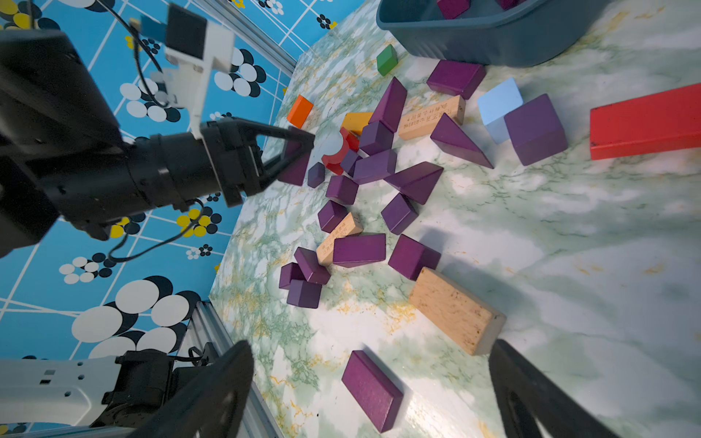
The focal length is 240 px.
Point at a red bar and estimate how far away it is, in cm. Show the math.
Position in the image: (653, 123)
Edge pixels: (642, 97), (650, 153)
Size in pixels = sqrt((650 - 642)^2 + (153 - 97)^2) = 57 px
Real size ≈ 3.2 cm
Depth = focal length * real size / size in pixels = 240 * 3.2 / 57 = 13.5 cm
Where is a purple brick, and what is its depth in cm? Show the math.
Position in the image: (378, 396)
Edge pixels: (356, 401), (388, 377)
Size in pixels = sqrt((388 - 356)^2 + (401 - 377)^2) = 40 px
Real size ≈ 3.4 cm
Depth = focal length * real size / size in pixels = 240 * 3.4 / 40 = 20.4 cm
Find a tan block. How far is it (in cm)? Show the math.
Position in the image: (468, 320)
Edge pixels: (442, 330), (468, 291)
Size in pixels = sqrt((468 - 442)^2 + (330 - 291)^2) = 47 px
Real size ≈ 3.1 cm
Depth = focal length * real size / size in pixels = 240 * 3.1 / 47 = 15.8 cm
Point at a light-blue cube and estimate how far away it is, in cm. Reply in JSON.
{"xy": [502, 99], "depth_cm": 19.4}
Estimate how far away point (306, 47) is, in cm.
70.9
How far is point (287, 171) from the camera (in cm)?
27.0
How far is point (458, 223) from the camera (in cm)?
21.7
